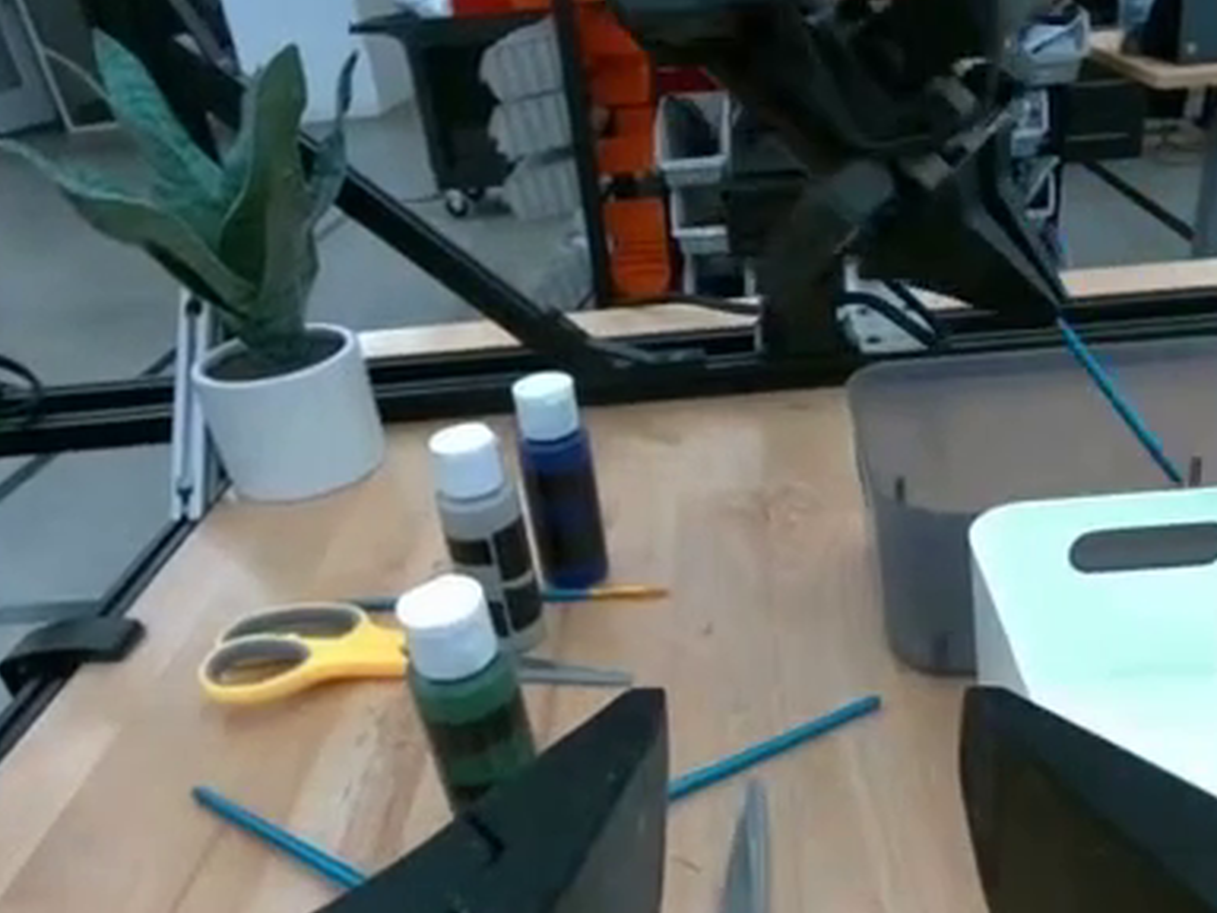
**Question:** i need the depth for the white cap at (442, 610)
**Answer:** 30.9 centimetres.

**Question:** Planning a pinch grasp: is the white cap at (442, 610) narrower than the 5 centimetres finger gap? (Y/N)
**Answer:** Y.

